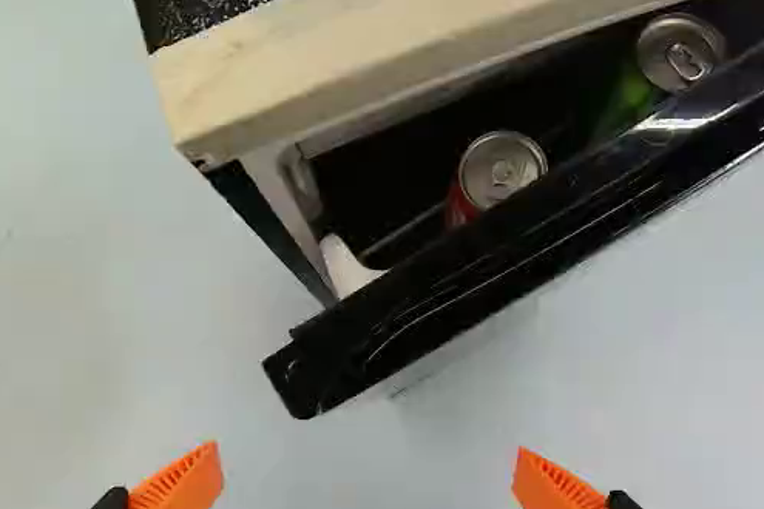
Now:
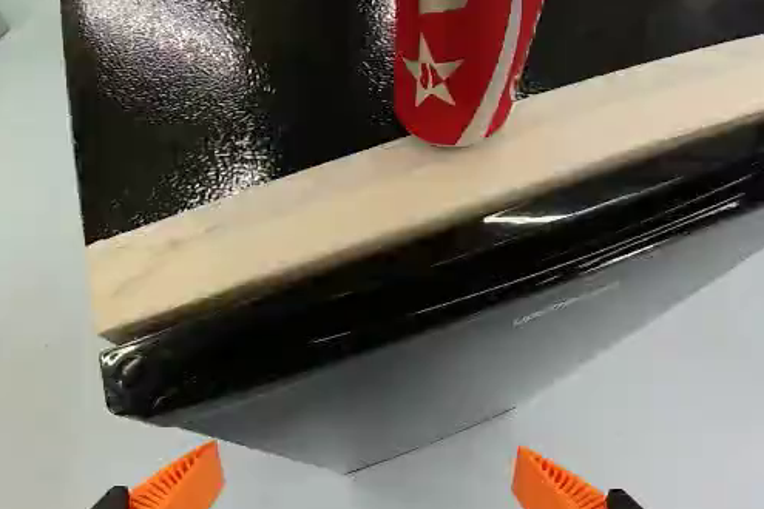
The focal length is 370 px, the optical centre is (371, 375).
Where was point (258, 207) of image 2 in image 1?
[323, 1]
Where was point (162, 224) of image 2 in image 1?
[221, 27]
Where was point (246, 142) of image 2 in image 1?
out of view
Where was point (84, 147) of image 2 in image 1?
out of view
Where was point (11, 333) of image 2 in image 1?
[35, 224]
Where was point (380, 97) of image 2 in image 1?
out of view
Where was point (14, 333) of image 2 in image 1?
[38, 224]
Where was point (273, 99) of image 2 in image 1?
out of view
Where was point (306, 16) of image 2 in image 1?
out of view
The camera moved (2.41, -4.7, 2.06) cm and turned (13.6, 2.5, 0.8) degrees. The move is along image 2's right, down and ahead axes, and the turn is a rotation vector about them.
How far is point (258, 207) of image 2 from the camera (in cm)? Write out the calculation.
Same point in image 1: (323, 1)
Lens distortion: too large to triangulate
Estimated depth ≈ 18.8 cm
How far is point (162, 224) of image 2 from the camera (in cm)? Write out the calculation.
Same point in image 1: (221, 27)
Lens distortion: too large to triangulate
Estimated depth ≈ 19.1 cm
